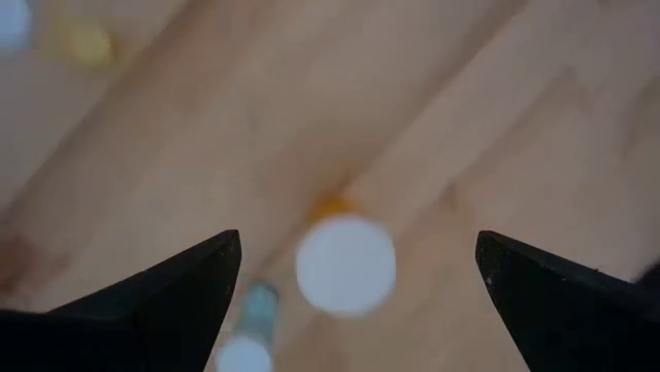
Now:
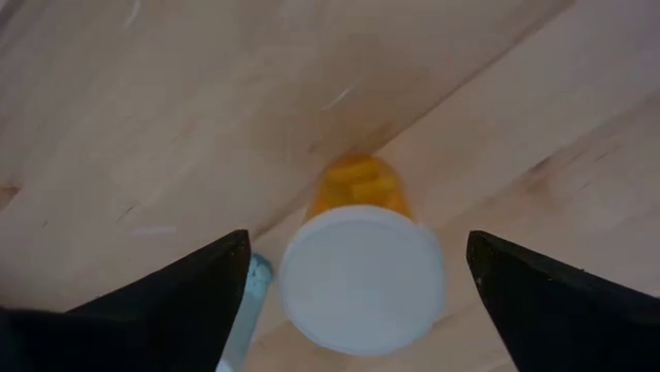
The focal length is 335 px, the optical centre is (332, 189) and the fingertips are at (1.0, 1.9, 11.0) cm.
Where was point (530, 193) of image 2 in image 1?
[447, 206]
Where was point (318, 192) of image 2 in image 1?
[307, 225]
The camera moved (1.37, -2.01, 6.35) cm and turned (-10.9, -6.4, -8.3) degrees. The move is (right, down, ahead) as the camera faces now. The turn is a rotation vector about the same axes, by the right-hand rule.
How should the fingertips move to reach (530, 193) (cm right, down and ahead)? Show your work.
In image 1: (447, 206)
Lens distortion: small
Without the rotation = (447, 206) rotated by (10.9, 6.4, 8.3) degrees = (492, 162)
Disparity in x = 492 - 530 = -38 px
Pixels from centre = 492 - 332 = 160 px
Depth = (focal length * move right - pixels from centre * move ahead) / disparity = (335 * 1.37 - 160 * 6.35) / (-38) = (458.95 - 1016) / (-38) = -557.05 / (-38) = 14.7 cm
Right of the camera: about 8.8 cm
Down from the camera: about 0.2 cm
From the fingertips = (right, down, depth) - fingertips = (8.8, 0.2, 14.7) - (1.0, 1.9, 11.0) = (7.8, -1.7, 3.7) cm
Would the fingertips close on that exact spot? no
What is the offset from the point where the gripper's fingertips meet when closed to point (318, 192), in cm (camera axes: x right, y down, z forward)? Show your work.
In image 1: (307, 225)
Lens distortion: small
Without the rotation = (307, 225) rotated by (10.9, 6.4, 8.3) degrees = (344, 160)
Disparity in y = 160 - 192 = -32 px
Pixels from centre = 160 - 189 = -29 px
Depth = (focal length * move down - pixels from centre * move ahead) / disparity = (335 * (-2.01) - (-29) * 6.35) / (-32) = (-673.35 - (-184.15)) / (-32) = -489.2 / (-32) = 15.3 cm
Right of the camera = (x - centre x) * depth / focal length = (318 - 332) * 15.3 / 335 = -0.6 cm
Down from the camera = (y - centre y) * depth / focal length = (192 - 189) * 15.3 / 335 = 0.1 cm
From the fingertips = (right, down, depth) - fingertips = (-0.6, 0.1, 15.3) - (1.0, 1.9, 11.0) = (-1.6, -1.8, 4.3) cm
Would the fingertips close on that exact spot? no
